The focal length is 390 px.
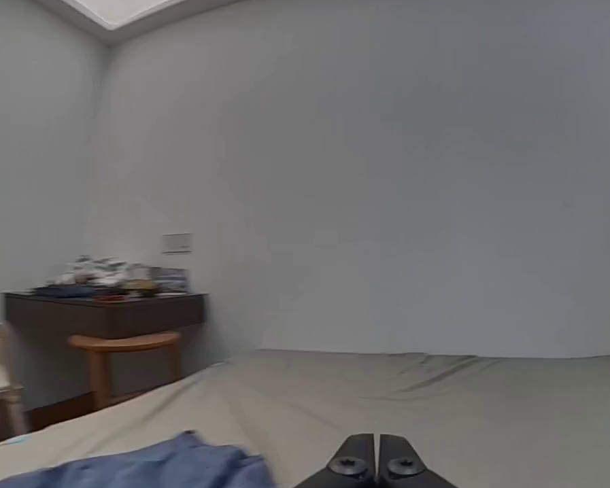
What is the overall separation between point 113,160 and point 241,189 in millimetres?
980

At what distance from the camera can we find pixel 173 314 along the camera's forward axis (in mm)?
1567

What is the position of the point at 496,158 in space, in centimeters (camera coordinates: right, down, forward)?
(76.2, -36.0, 141.6)

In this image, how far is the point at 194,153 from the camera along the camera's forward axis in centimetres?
196.4

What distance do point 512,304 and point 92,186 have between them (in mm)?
2432

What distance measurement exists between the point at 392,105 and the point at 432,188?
16.47 inches

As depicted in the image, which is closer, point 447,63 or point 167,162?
point 447,63

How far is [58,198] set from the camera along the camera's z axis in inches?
77.27

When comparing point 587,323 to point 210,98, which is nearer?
point 587,323

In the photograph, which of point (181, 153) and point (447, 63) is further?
point (181, 153)

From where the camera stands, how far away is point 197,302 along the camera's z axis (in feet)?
5.628

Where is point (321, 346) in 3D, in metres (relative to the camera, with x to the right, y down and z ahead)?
(0.064, 0.449, 1.655)

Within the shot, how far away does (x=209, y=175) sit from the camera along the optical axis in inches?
75.53

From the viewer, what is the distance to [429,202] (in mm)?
1510

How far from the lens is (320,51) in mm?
1742

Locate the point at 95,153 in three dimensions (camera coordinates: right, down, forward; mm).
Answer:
(-1373, -588, 2282)

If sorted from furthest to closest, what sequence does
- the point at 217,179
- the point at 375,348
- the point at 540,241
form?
the point at 217,179, the point at 375,348, the point at 540,241

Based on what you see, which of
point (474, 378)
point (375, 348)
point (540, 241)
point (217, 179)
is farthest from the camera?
point (217, 179)

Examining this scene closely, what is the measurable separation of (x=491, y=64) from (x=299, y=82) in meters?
0.886

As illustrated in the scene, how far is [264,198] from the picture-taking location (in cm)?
179.1

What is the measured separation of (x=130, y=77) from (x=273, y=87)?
1095 millimetres

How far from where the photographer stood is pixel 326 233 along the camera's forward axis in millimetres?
1669

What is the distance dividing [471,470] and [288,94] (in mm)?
1701
